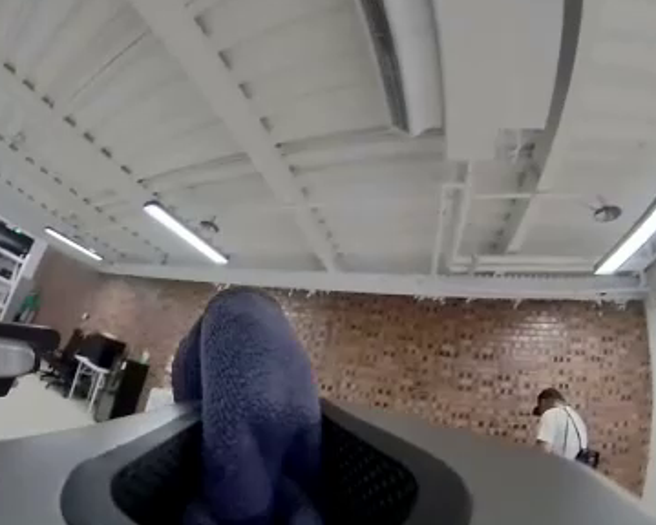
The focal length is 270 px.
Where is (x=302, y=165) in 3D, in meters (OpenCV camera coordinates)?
(-0.182, -0.749, 2.053)

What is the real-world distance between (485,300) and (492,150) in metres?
1.865

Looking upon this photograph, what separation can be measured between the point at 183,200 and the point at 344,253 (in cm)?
191.2

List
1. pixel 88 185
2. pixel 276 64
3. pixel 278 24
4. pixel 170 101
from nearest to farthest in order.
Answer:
1. pixel 278 24
2. pixel 276 64
3. pixel 170 101
4. pixel 88 185

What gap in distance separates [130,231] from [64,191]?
1.154 m

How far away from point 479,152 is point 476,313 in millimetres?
1863

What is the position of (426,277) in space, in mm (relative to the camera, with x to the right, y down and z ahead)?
(1045, 154, 2912)

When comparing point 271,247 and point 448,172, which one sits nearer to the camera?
point 448,172

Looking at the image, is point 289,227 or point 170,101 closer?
point 170,101

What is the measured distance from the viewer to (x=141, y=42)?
3.657ft

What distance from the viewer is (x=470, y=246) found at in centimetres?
272.3

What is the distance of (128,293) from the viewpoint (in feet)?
13.969

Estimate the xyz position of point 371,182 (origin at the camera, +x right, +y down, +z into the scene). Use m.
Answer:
(0.353, -0.625, 2.132)

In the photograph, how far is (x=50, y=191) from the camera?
8.657 feet

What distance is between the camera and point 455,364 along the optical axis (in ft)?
8.246

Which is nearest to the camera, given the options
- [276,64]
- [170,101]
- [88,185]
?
[276,64]

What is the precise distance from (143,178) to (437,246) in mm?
2811

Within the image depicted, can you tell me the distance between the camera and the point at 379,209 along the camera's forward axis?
2406 mm

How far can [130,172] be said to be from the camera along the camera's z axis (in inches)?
89.86

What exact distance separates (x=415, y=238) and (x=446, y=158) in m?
1.395

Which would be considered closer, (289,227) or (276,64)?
(276,64)

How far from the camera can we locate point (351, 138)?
1.764 meters

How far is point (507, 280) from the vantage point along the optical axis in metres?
2.630
